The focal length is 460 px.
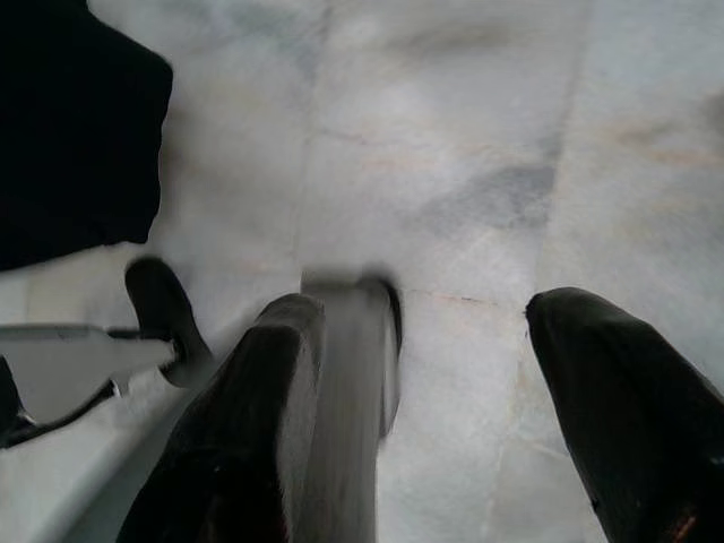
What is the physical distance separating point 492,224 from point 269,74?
0.356 metres

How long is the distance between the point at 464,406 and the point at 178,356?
1.288 ft

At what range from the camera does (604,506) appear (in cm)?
7.2

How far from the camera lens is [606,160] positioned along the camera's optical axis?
1.883 feet

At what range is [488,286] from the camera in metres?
0.593

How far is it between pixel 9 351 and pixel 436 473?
0.499 m

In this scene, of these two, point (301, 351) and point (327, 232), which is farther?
point (327, 232)

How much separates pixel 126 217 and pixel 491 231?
452 mm

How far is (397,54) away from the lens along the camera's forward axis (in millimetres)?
591

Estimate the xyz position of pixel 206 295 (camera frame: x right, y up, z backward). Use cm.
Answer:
(-22.1, -4.9, -64.5)

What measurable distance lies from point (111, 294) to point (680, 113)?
2.629 feet

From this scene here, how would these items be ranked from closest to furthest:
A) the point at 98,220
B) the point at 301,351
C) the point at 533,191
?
the point at 301,351, the point at 98,220, the point at 533,191

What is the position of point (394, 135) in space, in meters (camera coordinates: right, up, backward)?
(0.041, 0.164, -0.597)

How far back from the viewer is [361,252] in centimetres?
60.9

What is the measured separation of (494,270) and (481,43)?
0.289m

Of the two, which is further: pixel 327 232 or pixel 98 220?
pixel 327 232

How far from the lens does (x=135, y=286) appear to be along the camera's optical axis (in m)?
0.621

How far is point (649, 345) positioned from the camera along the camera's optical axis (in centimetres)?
6.9

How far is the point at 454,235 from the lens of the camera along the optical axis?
1.948 feet

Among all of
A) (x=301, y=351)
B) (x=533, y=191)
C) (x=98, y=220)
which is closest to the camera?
(x=301, y=351)

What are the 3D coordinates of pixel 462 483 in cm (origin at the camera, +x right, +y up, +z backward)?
(13.2, -29.5, -59.9)

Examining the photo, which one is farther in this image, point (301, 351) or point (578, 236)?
point (578, 236)

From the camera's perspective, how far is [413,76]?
1.937ft
